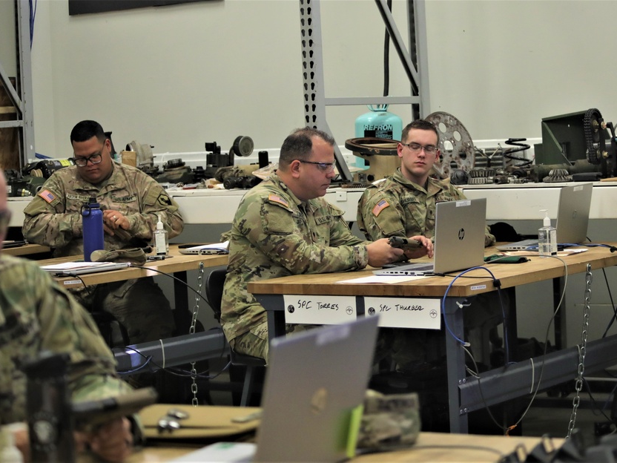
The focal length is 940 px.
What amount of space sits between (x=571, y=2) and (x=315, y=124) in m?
1.82

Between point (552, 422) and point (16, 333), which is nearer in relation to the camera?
point (16, 333)

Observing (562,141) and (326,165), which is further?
(562,141)

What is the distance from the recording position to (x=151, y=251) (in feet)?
14.8

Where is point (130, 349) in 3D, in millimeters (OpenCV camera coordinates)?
(-789, 523, 4169)

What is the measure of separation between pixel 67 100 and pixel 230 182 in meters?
2.76

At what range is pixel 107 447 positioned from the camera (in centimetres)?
148

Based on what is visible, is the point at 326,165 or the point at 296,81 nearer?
the point at 326,165

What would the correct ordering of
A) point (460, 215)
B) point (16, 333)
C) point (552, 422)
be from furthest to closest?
point (552, 422) → point (460, 215) → point (16, 333)

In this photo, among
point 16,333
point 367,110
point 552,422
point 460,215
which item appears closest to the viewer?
point 16,333

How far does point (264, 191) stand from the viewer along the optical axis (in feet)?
12.2

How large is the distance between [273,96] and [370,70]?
786 millimetres

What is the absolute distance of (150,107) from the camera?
23.8 feet

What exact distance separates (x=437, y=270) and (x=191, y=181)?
9.51 ft

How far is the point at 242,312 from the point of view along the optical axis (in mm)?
3756

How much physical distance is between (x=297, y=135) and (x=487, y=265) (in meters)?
0.94

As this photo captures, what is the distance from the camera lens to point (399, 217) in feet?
14.8

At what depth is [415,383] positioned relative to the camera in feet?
12.1

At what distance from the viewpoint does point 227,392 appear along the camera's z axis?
5.12 m

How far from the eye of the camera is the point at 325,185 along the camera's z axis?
12.8 ft

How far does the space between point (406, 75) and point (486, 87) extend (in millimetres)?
519

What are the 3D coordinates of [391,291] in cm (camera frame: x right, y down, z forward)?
(28, 20, 317)

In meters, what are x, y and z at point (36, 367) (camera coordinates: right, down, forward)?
(-0.37, 0.19, 1.29)
